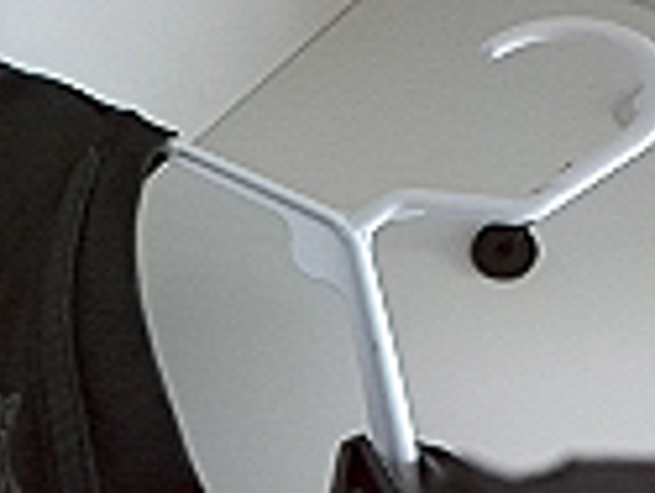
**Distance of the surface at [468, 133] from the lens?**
33.8 cm

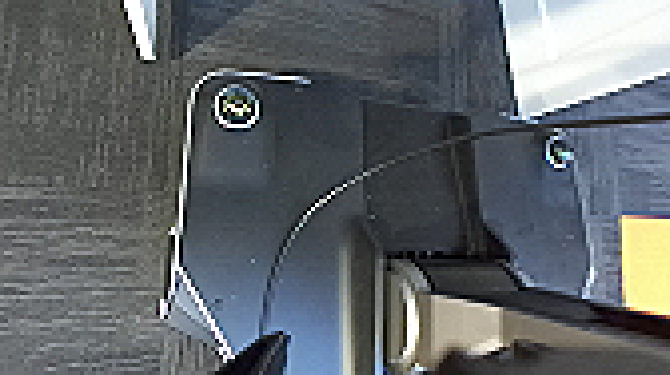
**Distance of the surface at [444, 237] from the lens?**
53.7 cm

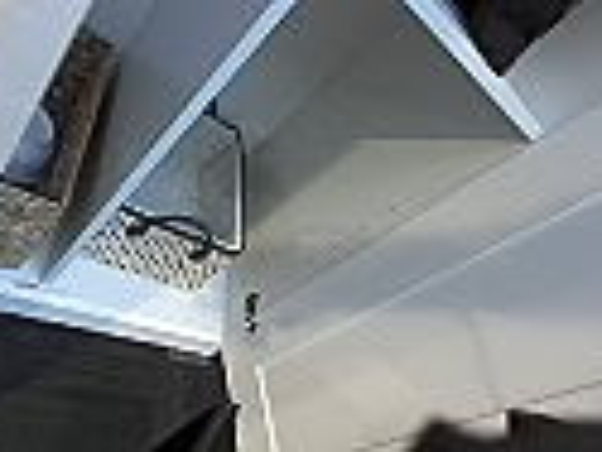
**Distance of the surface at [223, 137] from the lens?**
113.3 cm

